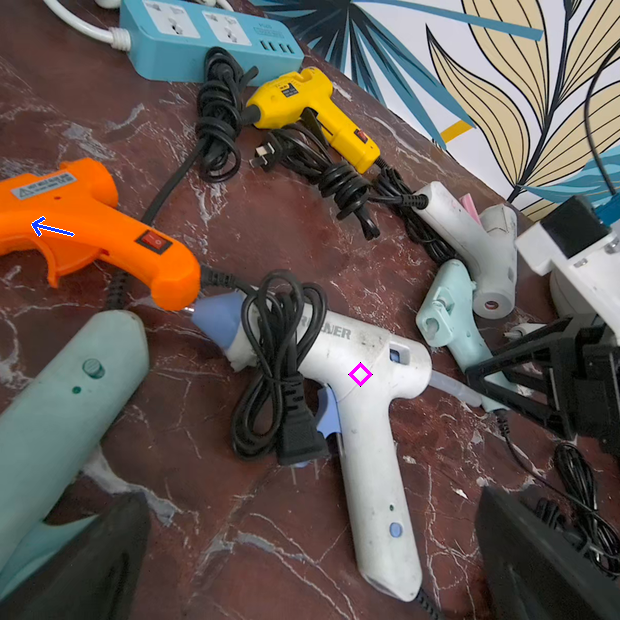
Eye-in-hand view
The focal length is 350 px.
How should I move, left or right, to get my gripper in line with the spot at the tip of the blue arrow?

In the photo, the spot at the tip of the blue arrow is found to the left of the gripper.

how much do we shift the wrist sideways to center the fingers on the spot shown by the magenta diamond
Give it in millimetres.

Centering the tool tip on the spot shown by the magenta diamond calls for a sideways translation of 29 mm to the right.

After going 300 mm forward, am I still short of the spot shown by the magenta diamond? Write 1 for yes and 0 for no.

0

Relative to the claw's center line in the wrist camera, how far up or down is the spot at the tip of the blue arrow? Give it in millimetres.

The gripper's vertical error to the spot at the tip of the blue arrow, expressed in its own frame, is 46 mm up.

